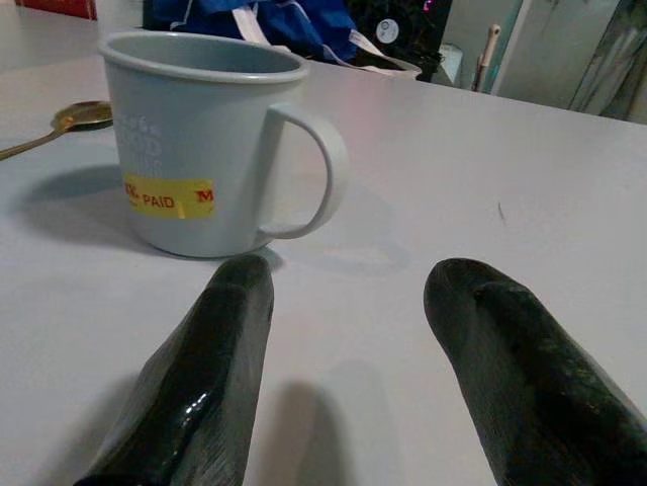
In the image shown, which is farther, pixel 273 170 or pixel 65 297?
pixel 273 170

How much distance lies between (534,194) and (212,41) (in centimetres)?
23.9

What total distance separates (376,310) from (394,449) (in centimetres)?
5.9

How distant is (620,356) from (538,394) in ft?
0.452

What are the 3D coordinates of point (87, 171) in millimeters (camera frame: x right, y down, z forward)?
(-130, -36, 225)

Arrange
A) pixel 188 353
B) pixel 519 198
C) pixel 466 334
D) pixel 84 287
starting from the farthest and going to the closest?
pixel 519 198 → pixel 84 287 → pixel 466 334 → pixel 188 353

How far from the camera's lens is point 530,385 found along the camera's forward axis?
0.063 m

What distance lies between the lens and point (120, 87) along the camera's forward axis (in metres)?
0.143

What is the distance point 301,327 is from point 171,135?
8.4 cm

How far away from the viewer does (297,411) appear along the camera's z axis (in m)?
0.124

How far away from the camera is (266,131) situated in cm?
15.7

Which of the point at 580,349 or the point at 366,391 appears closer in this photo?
the point at 580,349

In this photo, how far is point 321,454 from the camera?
11.4 centimetres

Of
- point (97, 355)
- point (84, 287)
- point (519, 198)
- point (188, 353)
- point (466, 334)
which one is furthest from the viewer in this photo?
point (519, 198)

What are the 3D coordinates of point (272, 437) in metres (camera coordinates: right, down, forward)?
(-0.015, 0.057, 0.116)

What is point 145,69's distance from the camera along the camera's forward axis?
135 millimetres

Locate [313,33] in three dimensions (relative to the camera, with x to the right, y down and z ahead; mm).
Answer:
(-20, -376, 757)

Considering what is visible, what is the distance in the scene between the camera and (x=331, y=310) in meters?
0.164

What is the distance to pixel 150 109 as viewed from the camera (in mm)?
142

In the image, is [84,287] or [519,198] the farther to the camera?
[519,198]

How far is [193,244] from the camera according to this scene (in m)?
0.173
